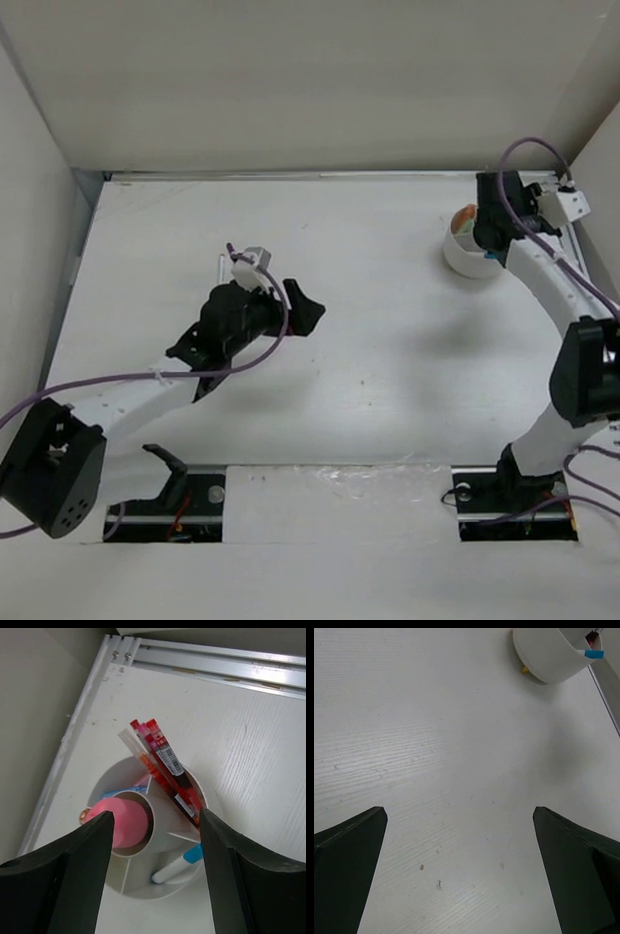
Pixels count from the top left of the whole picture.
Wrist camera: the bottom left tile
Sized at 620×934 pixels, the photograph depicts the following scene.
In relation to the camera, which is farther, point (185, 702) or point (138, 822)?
point (185, 702)

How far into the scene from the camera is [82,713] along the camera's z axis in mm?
467

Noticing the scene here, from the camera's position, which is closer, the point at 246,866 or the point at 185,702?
the point at 246,866

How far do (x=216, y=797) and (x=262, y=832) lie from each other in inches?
2.69

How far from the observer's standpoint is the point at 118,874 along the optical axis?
0.889 ft

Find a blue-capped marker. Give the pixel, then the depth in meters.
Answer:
(179,865), 0.233 meters

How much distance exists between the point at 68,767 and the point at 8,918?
0.414 m

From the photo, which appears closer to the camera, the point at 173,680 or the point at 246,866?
the point at 246,866

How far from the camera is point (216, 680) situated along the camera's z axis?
1.178 ft

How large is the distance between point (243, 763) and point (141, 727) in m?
0.149

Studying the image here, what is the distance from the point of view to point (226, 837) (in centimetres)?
9.8

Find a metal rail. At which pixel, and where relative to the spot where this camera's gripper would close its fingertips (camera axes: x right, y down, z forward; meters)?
(228, 666), offset (0.105, -0.184, 0.206)

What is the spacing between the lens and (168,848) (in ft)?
0.825

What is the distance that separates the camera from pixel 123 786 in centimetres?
30.6

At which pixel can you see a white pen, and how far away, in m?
[132, 746], 0.239 m

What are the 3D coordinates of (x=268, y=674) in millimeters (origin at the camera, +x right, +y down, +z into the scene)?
(153, -141, 327)

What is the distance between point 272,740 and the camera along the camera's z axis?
298 mm

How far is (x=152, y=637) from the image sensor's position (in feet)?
1.427

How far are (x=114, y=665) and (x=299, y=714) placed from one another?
1.012 feet

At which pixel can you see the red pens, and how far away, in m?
(170, 778), 0.245 m

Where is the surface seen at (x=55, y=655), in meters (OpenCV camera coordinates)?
(-0.167, -0.215, 0.436)
